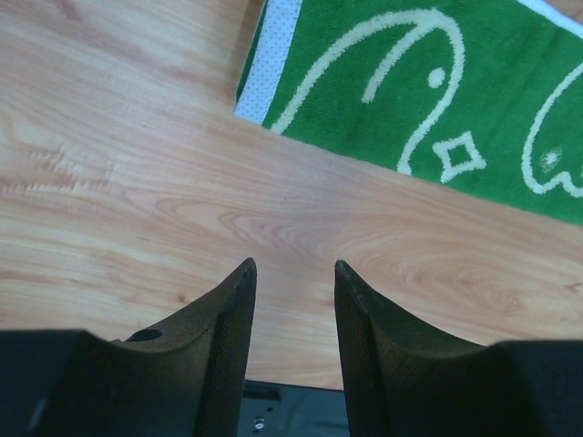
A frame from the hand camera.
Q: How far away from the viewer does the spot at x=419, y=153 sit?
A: 0.238 m from the camera.
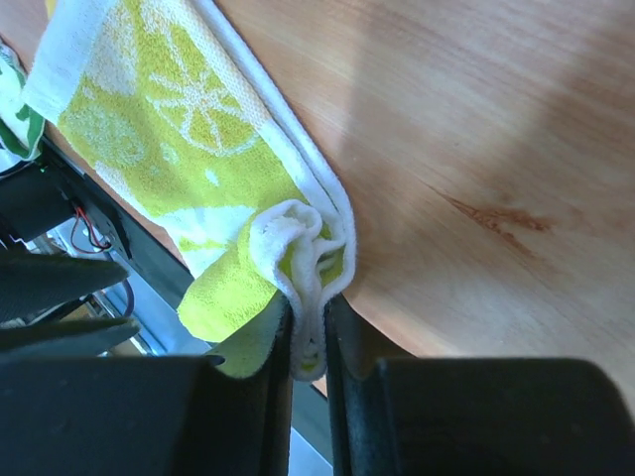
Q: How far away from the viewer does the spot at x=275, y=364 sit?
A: 0.074 m from the camera.
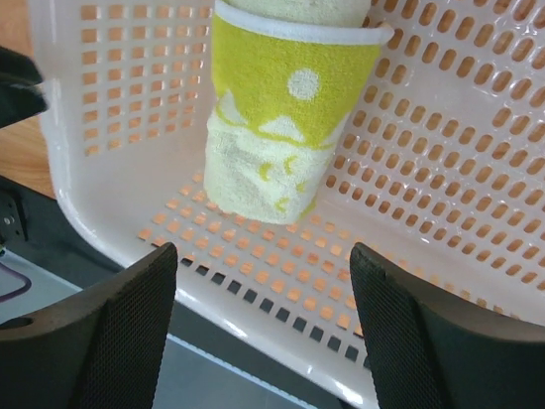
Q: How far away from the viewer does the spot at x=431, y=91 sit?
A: 0.210 m from the camera.
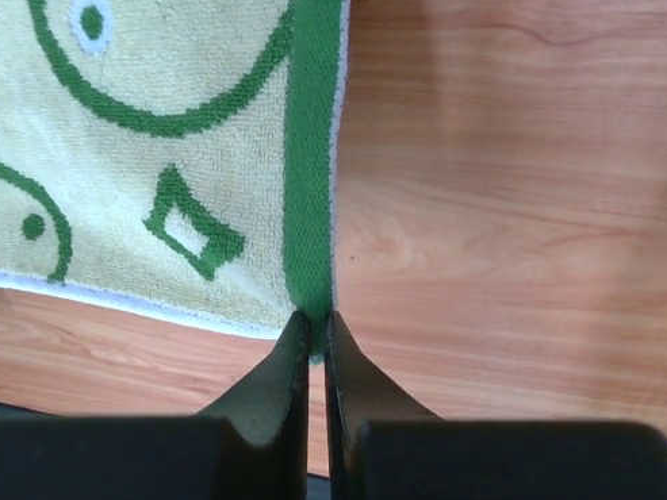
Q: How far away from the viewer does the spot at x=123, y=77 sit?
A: 0.183 m from the camera.
